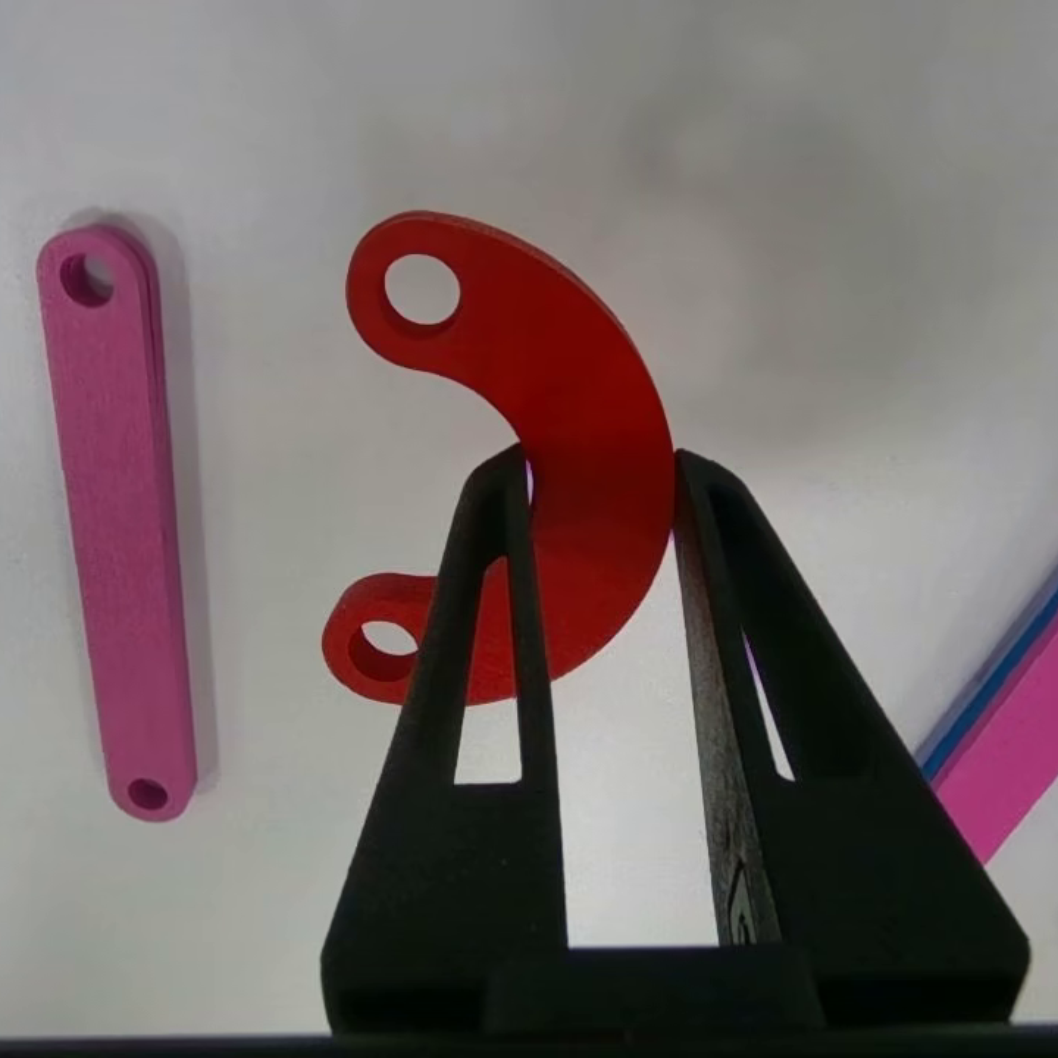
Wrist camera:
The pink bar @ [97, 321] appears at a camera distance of 16 cm.
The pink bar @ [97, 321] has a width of 2 cm.
